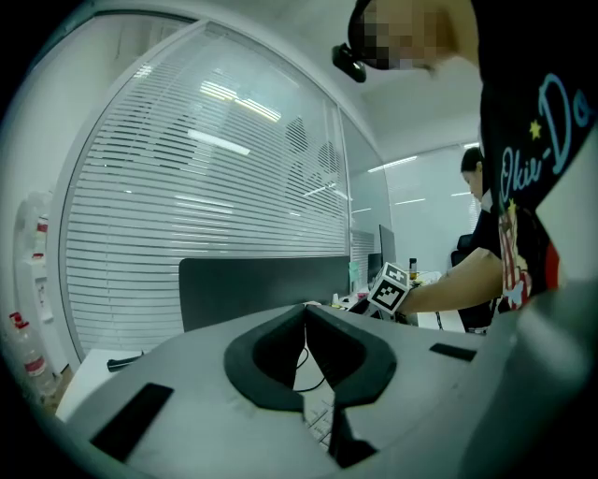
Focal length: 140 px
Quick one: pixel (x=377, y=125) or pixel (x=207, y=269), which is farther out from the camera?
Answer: pixel (x=377, y=125)
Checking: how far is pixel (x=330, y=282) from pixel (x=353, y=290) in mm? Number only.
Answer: 256
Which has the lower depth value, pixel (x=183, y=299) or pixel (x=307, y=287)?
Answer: pixel (x=183, y=299)
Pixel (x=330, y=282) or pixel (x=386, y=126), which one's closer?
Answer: pixel (x=330, y=282)
